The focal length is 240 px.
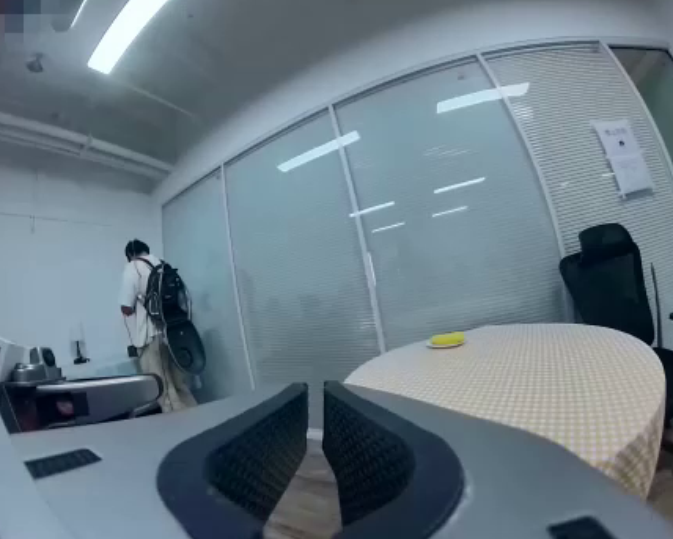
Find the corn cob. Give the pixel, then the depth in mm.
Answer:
[445, 340], 992 mm

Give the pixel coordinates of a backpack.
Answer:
(148, 300)

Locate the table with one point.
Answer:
[549,379]

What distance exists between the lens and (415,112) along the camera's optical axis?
4.251 feet

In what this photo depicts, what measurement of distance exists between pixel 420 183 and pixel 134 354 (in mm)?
2481

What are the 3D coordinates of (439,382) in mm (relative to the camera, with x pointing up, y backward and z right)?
(-343, -664, 317)

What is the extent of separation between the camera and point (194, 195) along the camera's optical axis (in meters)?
1.987

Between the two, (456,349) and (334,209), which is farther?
(334,209)

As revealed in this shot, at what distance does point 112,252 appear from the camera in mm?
1767

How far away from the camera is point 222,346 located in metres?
1.818

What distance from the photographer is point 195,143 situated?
2019 millimetres

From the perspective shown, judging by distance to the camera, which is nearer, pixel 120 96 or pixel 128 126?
pixel 120 96

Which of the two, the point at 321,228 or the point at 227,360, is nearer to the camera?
the point at 321,228

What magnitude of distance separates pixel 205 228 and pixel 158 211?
0.941 metres

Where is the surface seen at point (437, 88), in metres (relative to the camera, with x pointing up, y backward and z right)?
(1.136, -1.240, 0.665)

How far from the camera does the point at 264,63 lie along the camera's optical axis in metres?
1.702

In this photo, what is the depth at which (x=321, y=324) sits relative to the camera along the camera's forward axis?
1.514m

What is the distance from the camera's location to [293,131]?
1.605 meters

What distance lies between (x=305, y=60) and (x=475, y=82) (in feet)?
4.327

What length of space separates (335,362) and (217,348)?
3.519 feet
